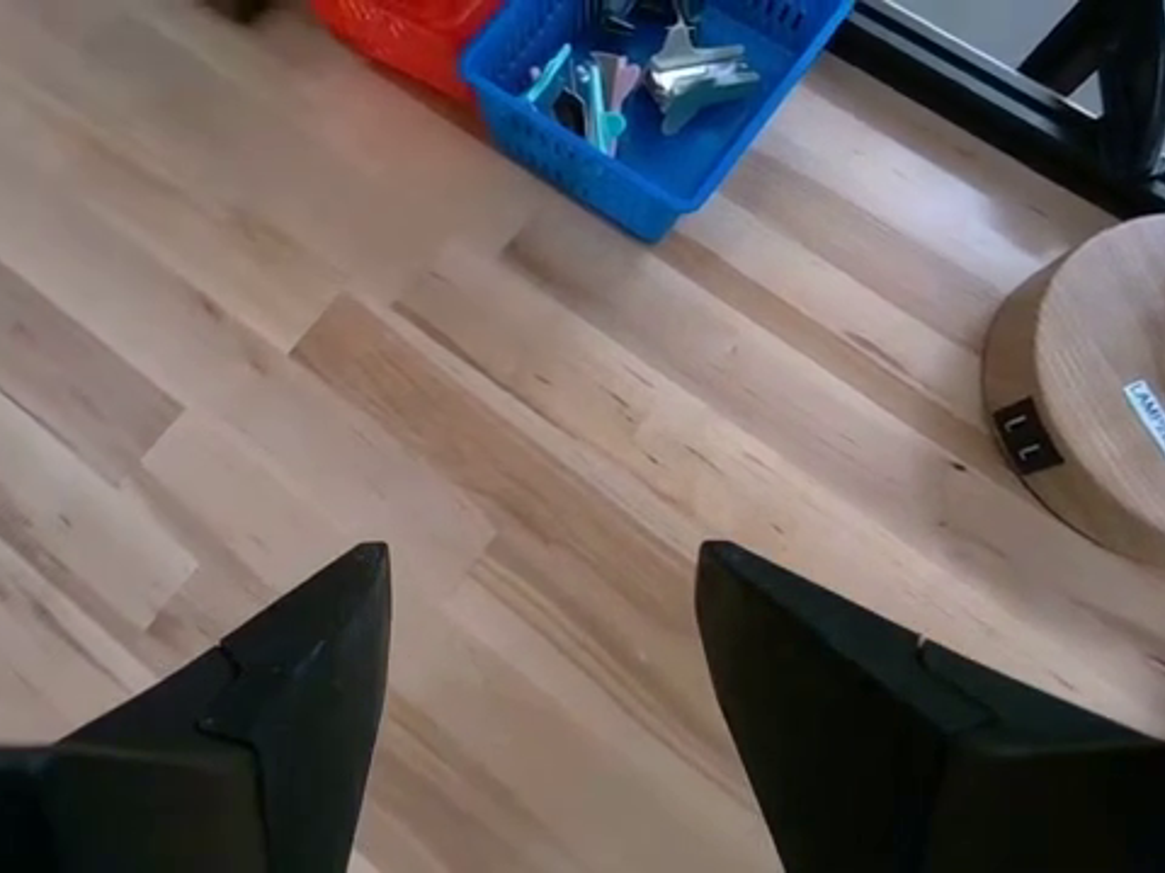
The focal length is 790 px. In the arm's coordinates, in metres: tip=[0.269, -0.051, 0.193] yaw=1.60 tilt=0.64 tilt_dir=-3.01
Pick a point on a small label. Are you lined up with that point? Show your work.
Small label: at (1163, 418)
Going straight down, the gripper lands at: (546, 626)
Offset right in the picture ≈ 0.232 m
Offset up in the picture ≈ 0.074 m
Picture right, in the arm's axes = (cos(yaw), sin(yaw)) = (cos(1.60), sin(1.60)) = (-0.029, 1.000)
Picture up, in the arm's axes = (-sin(yaw), cos(yaw)) = (-1.000, -0.029)
Move = offset right · picture right + offset up · picture up = 0.232 · (-0.029, 1.000) + 0.074 · (-1.000, -0.029) = (-0.081, 0.230) m
Target = tip + move = (0.269, -0.051) + (-0.081, 0.230) = (0.188, 0.179) m
Length of the move = √((-0.081)² + 0.230²) = 0.244 m
Lined up (within 0.02 m)? 0.244 ≥ 0.02, so no
